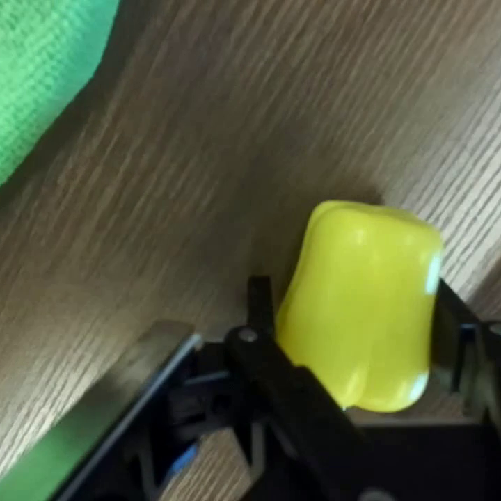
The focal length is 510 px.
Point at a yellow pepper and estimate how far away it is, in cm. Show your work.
Pixel: (362, 306)
Opposite edges: (284, 296), (433, 316)
Size in pixels = sqrt((433 - 284)**2 + (316 - 296)**2) = 150 px
Actual size ~ 4.3 cm
Distance = focal length * actual size / size in pixels = 510 * 4.3 / 150 = 14.6 cm
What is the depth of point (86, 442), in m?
0.088
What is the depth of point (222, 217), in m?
0.163
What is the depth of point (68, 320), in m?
0.170
